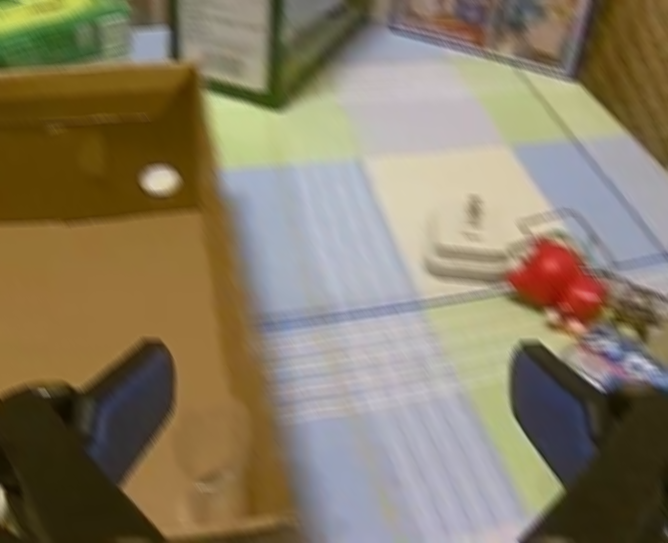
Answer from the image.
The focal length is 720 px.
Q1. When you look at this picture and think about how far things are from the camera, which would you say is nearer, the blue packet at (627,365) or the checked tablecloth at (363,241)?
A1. The blue packet.

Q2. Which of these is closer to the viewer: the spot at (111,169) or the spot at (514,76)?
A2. The spot at (111,169).

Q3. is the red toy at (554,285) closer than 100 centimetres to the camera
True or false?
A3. True.

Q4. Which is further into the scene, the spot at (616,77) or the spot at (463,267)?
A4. The spot at (616,77).

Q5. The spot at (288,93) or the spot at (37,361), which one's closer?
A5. The spot at (37,361).

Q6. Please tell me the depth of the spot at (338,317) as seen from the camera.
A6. 48.0 centimetres.

